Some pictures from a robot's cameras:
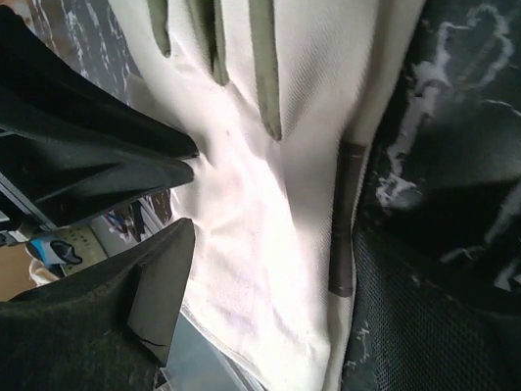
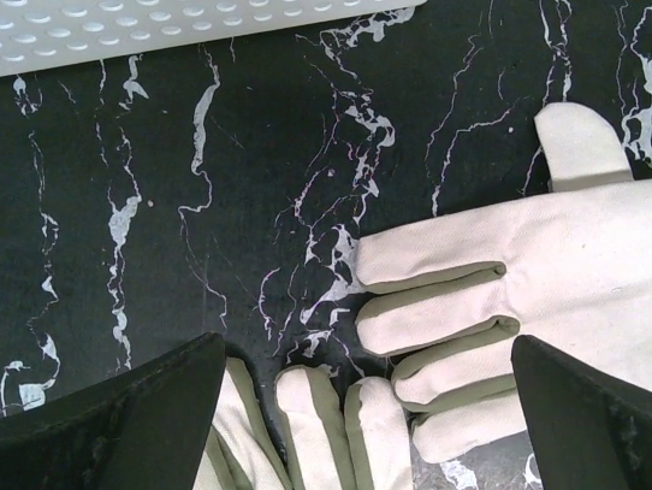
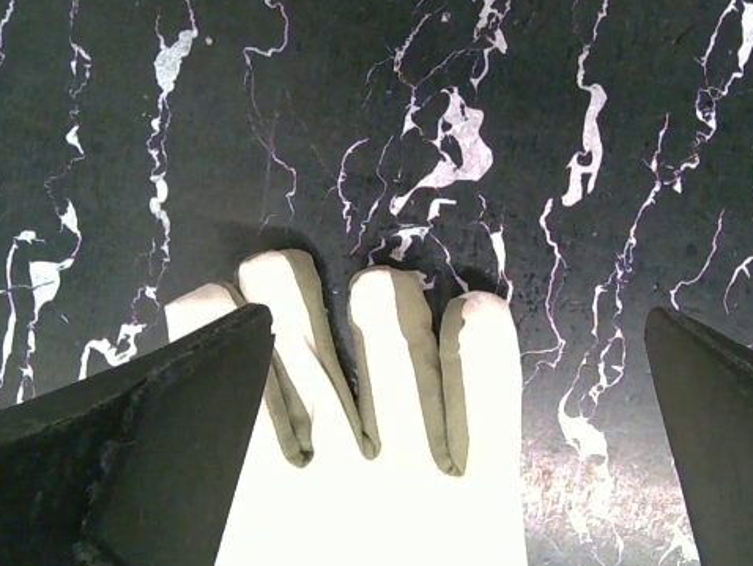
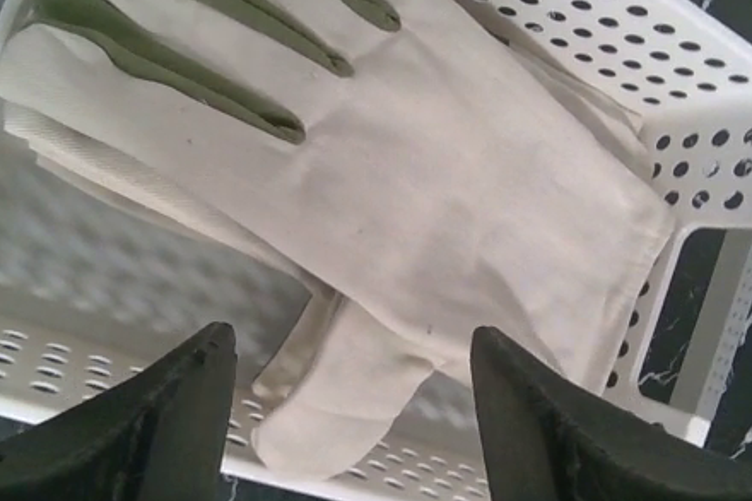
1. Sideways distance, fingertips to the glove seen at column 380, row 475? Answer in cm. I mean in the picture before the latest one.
Compared with the fingertips, the glove seen at column 380, row 475 sits off to the side by 3.4 centimeters left.
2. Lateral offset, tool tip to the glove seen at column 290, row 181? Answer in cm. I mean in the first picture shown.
The side offset from the fingertips to the glove seen at column 290, row 181 works out to 0.6 centimeters right.
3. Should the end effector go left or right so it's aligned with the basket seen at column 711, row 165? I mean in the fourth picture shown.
Compared with the jaws, the basket seen at column 711, row 165 is off to the right.
